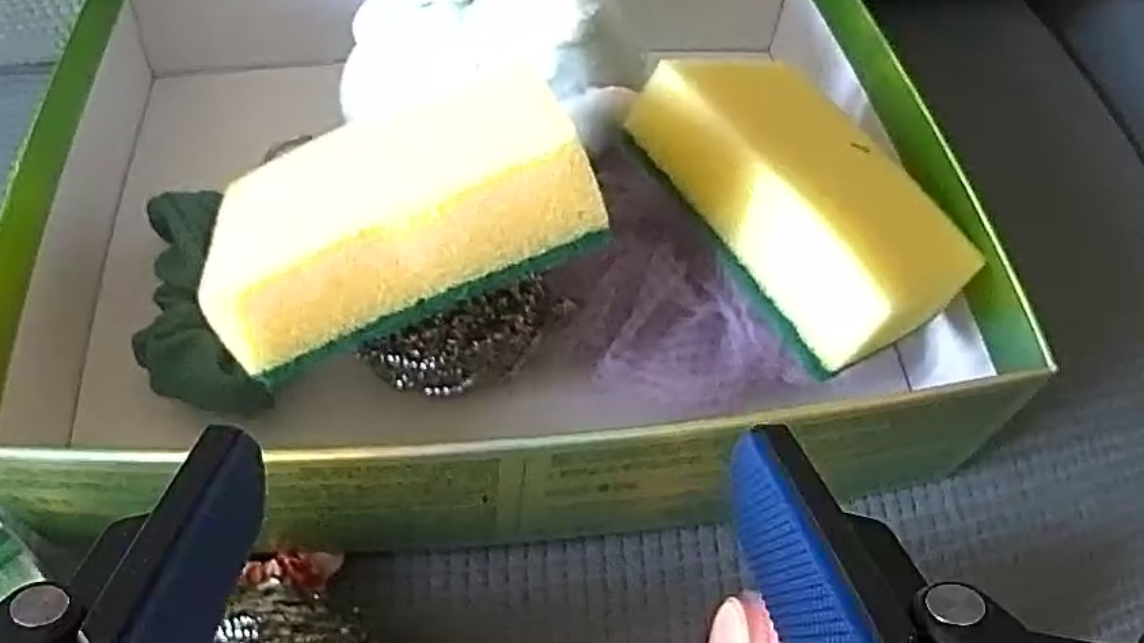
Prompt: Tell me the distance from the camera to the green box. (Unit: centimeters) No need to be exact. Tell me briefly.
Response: About 32 cm.

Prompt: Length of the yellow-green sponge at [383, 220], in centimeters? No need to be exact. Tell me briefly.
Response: close to 9 cm

